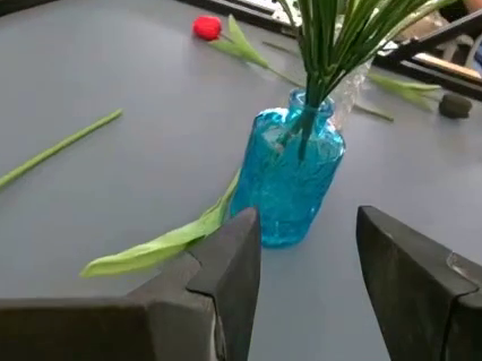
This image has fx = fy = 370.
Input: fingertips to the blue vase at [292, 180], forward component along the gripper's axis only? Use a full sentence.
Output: Along the gripper's pointing direction, the blue vase at [292, 180] lies ahead of the fingertips by 11.5 cm.
